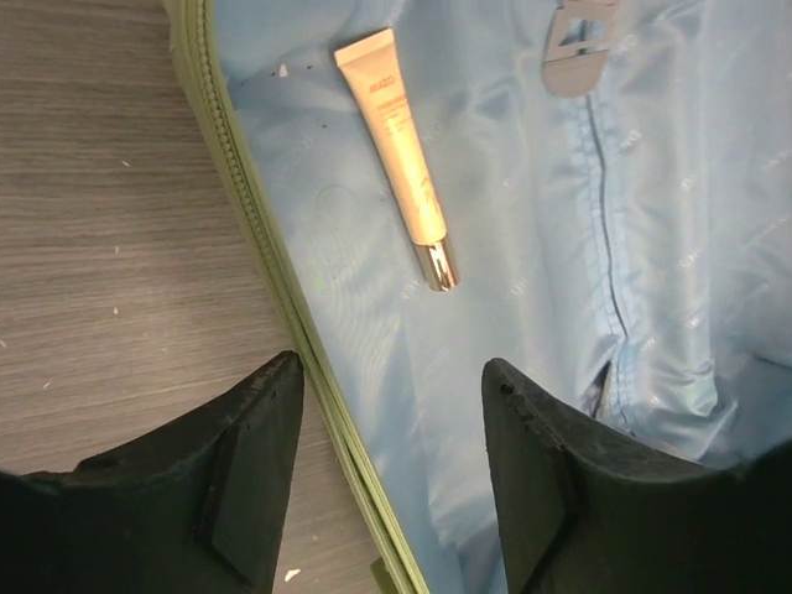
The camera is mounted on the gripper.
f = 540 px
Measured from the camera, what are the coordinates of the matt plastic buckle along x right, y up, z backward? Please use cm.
(9.0, 12.4, -27.7)
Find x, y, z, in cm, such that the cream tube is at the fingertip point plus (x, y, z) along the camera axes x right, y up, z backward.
(-1.1, 12.0, -7.9)
